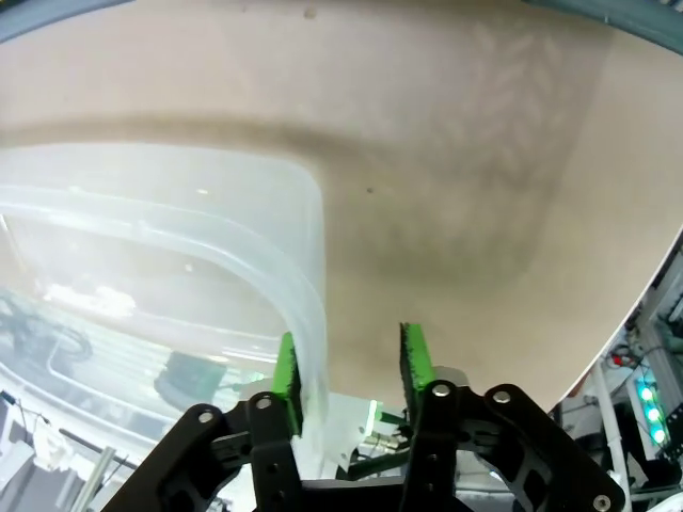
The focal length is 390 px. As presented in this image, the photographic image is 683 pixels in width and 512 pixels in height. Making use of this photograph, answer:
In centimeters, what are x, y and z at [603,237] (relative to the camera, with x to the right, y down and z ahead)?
(14.0, -1.5, 17.5)

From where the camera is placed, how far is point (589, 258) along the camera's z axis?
18.4 centimetres

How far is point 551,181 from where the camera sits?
16.4cm

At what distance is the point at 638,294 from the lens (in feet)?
0.625

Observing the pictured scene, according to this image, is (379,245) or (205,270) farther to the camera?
(205,270)

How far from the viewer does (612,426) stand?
116.6 centimetres

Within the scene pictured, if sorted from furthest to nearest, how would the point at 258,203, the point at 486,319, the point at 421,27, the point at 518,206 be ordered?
the point at 486,319
the point at 258,203
the point at 518,206
the point at 421,27

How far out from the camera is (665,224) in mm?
160

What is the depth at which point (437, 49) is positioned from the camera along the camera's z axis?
140mm

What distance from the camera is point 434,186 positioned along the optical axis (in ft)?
0.586

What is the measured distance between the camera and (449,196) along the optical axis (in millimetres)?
180

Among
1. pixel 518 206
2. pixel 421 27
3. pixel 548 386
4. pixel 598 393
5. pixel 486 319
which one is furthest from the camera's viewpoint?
pixel 598 393

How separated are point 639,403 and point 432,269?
1.818 metres

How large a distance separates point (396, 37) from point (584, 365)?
0.802ft

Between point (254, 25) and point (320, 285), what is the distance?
0.145 meters

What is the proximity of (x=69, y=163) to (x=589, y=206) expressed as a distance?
30.8cm

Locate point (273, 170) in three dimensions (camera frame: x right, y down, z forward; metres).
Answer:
(-0.034, -0.047, 0.188)

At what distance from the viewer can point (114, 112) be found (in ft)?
0.589

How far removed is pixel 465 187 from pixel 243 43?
0.402 ft

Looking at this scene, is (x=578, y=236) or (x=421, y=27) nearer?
(x=421, y=27)

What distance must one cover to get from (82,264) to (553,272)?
0.318 metres

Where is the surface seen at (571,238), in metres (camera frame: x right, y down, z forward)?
(0.121, -0.014, 0.180)

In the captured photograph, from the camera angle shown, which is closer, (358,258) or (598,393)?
(358,258)
